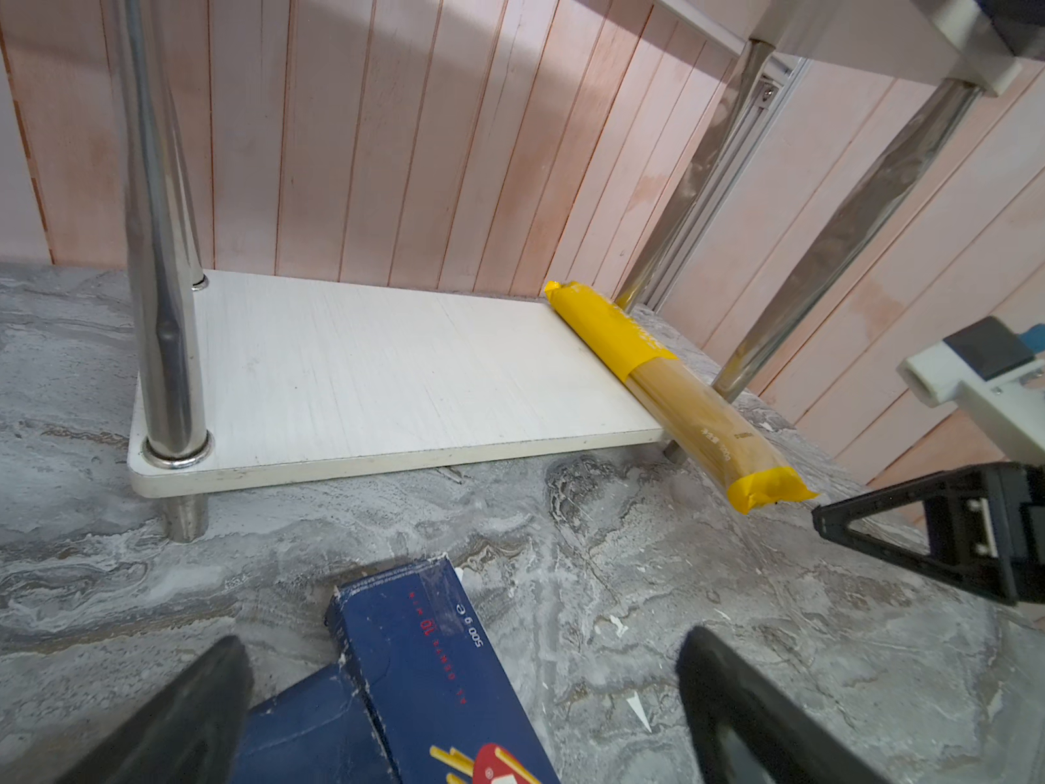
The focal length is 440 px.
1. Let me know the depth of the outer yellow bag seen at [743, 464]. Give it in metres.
0.342 metres
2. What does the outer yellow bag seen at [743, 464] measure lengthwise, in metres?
0.279 metres
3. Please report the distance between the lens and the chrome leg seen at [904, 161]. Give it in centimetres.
31.0 centimetres
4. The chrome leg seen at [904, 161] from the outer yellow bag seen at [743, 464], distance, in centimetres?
22.7 centimetres
